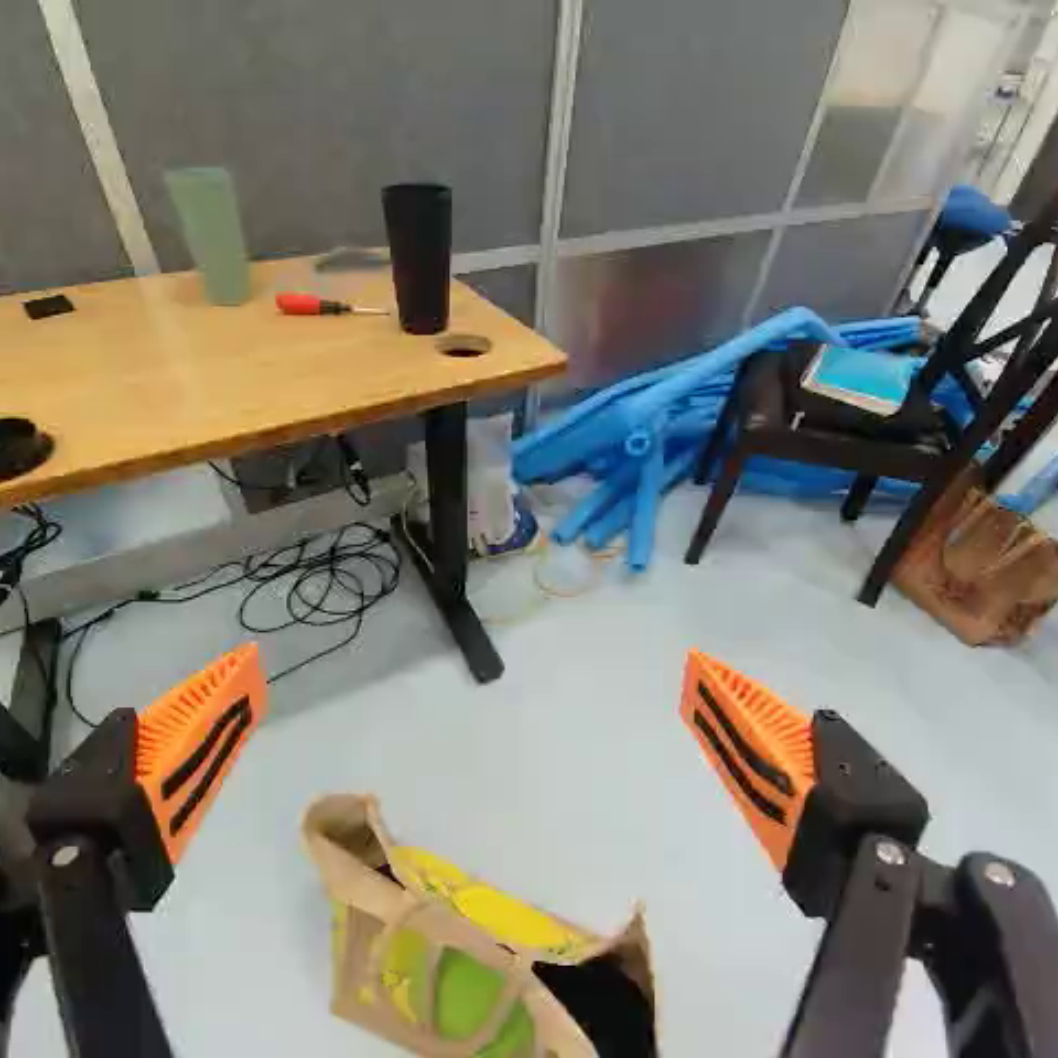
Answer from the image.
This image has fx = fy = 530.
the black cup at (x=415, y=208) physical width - 71 millimetres
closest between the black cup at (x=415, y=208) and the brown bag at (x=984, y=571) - the black cup
